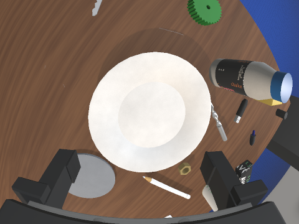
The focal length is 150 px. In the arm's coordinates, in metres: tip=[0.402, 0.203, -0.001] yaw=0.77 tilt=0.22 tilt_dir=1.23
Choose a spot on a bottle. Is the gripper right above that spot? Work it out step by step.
Bottle: pixel (251, 79)
Where the gripper would land: (125, 114)
Gap right in the picture ~ 0.119 m
Gap up in the picture ~ 0.057 m
Picture right, in the arm's axes = (cos(yaw), sin(yaw)) = (cos(0.77), sin(0.77)) = (0.718, 0.696)
Picture up, in the arm's axes = (-sin(yaw), cos(yaw)) = (-0.696, 0.718)
Move = gap right * picture right + gap up * picture up = 0.119 * (0.718, 0.696) + 0.057 * (-0.696, 0.718) = (0.046, 0.124) m
Goal = tip + move = (0.402, 0.203) + (0.046, 0.124) = (0.448, 0.327) m
Length of the move = sqrt(0.046**2 + 0.124**2) = 0.132 m
Lined up (within 0.02 m)? 0.132 >= 0.02, so no
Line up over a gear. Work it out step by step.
Gear: pixel (204, 13)
Where the gripper would land: (125, 114)
Gap right in the picture ~ 0.098 m
Gap up in the picture ~ 0.134 m
Picture right, in the arm's axes = (cos(yaw), sin(yaw)) = (cos(0.77), sin(0.77)) = (0.718, 0.696)
Picture up, in the arm's axes = (-sin(yaw), cos(yaw)) = (-0.696, 0.718)
Move = gap right * picture right + gap up * picture up = 0.098 * (0.718, 0.696) + 0.134 * (-0.696, 0.718) = (-0.023, 0.164) m
Goal = tip + move = (0.402, 0.203) + (-0.023, 0.164) = (0.379, 0.367) m
Length of the move = sqrt((-0.023)**2 + 0.164**2) = 0.166 m
Lined up to begin with (within 0.02 m)? 0.166 >= 0.02, so no
